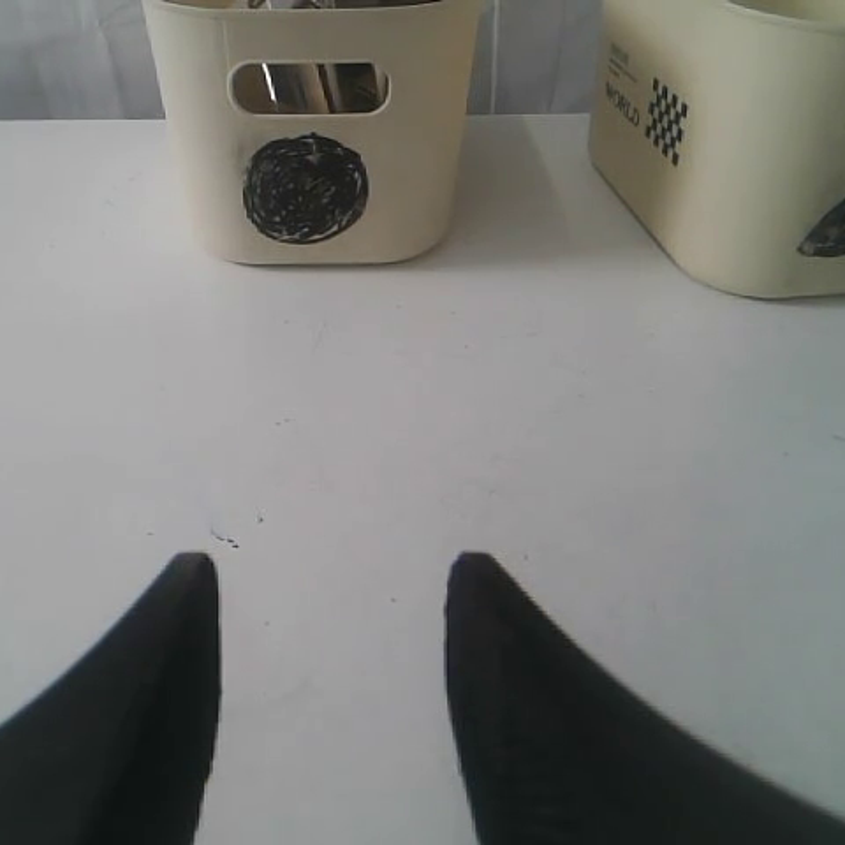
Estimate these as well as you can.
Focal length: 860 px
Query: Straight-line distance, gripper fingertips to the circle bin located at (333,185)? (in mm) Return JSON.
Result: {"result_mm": 366}
